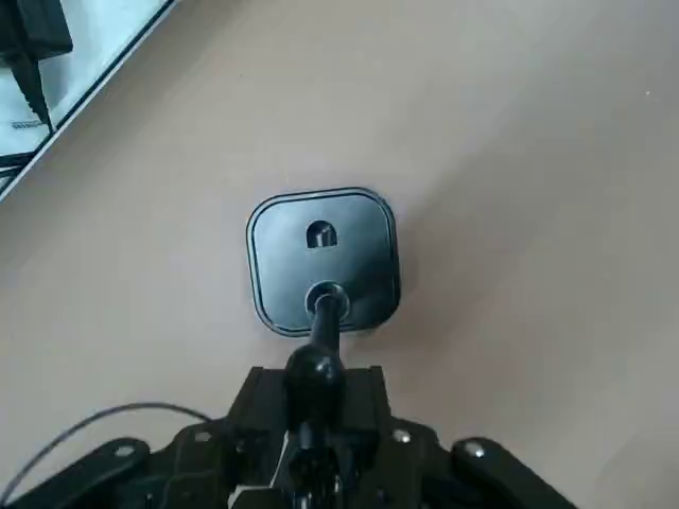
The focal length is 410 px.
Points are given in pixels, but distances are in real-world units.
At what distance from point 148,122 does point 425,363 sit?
0.323 metres

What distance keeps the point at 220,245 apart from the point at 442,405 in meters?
0.247

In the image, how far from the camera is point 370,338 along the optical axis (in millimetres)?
368

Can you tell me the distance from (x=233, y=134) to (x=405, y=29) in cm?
17.2

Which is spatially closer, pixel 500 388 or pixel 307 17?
pixel 307 17

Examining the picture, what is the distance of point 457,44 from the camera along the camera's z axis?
349 mm

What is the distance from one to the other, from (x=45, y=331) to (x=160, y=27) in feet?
0.936

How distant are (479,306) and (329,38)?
26.8 centimetres

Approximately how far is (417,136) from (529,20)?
0.451 feet

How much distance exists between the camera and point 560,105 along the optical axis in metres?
0.355

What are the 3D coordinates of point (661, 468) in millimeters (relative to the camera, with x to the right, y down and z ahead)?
(298, 196, 382)

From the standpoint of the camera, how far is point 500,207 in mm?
361

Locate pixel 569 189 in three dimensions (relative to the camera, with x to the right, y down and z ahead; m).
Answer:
(0.200, -0.062, 0.361)

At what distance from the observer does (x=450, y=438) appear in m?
0.376

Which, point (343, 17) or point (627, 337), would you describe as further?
point (627, 337)

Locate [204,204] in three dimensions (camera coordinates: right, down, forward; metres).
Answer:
(-0.121, -0.048, 0.357)

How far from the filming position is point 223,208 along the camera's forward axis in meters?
0.357

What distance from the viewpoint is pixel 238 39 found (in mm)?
347

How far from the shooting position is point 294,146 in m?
0.354

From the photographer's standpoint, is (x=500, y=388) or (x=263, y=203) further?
(x=500, y=388)

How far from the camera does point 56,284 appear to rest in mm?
360
